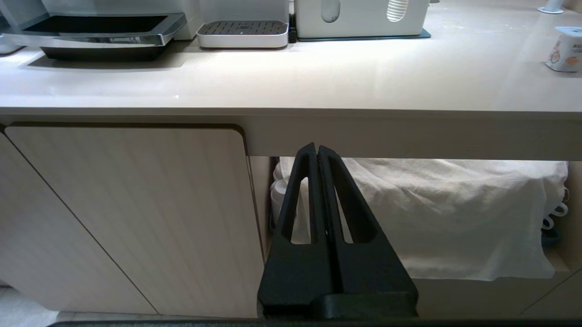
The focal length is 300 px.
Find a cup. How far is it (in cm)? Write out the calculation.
Position in the image: (564, 53)
Opposite edges: (563, 72), (564, 26)
Size in pixels = √((564 - 563)² + (72 - 26)²) = 46 px
Real size ≈ 7.6 cm
Distance from the camera = focal length · real size / size in pixels = 300 · 7.6 / 46 = 49.6 cm
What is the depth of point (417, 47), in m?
0.611
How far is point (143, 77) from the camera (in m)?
0.525
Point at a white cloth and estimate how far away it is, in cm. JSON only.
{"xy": [445, 213], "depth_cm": 75.7}
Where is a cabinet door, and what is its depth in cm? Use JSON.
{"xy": [127, 218], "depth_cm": 64.6}
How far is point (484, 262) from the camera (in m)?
0.776
